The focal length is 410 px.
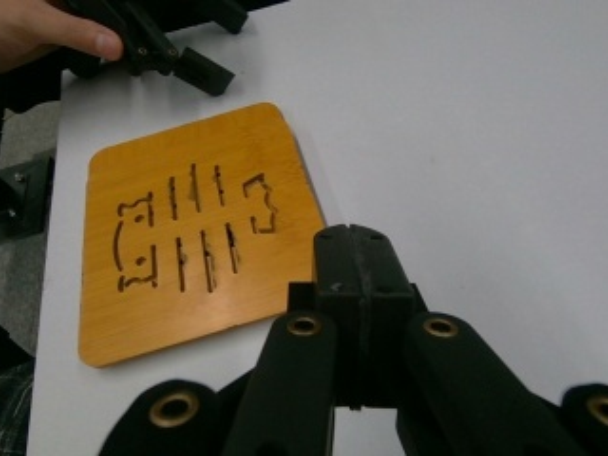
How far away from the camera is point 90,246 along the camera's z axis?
0.807ft

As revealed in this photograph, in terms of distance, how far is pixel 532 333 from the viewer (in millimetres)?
196

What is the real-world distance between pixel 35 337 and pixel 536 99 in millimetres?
1141

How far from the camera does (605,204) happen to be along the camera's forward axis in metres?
0.229

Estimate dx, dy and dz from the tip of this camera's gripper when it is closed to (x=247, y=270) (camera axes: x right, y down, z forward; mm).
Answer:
(-40, 17, 112)

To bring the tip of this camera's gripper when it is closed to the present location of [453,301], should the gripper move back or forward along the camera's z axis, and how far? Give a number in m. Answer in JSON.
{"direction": "forward", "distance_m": 0.099}

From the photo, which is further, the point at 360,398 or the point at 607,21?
the point at 607,21

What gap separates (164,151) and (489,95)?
0.229m

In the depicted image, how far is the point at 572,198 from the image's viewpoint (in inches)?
9.19

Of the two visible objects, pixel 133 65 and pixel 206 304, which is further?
pixel 133 65

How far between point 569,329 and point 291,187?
0.534 ft

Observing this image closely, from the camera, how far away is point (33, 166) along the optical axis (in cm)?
133.6

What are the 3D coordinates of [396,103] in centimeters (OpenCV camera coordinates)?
(6.6, -8.9, 29.6)

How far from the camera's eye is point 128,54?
0.288 m

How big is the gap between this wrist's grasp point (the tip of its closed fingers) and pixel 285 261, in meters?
0.114

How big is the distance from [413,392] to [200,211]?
7.99 inches

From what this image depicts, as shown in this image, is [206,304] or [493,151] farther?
[493,151]

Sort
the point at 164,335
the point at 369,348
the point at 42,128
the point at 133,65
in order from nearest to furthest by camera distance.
the point at 369,348 < the point at 164,335 < the point at 133,65 < the point at 42,128

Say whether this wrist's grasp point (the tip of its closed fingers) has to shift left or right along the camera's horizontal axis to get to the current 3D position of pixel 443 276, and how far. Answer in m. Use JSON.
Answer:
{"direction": "right", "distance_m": 0.065}

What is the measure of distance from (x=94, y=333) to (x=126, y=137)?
0.162m

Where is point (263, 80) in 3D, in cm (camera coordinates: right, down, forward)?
(-3.3, -11.8, 33.1)

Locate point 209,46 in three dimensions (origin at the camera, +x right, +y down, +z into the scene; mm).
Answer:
(-84, -162, 369)

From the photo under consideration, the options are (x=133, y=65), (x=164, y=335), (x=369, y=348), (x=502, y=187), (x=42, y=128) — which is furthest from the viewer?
(x=42, y=128)

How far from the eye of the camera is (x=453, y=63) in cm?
31.1

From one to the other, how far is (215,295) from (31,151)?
1496mm

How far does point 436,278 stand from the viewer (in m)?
0.219

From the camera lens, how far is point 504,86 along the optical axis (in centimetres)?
29.0
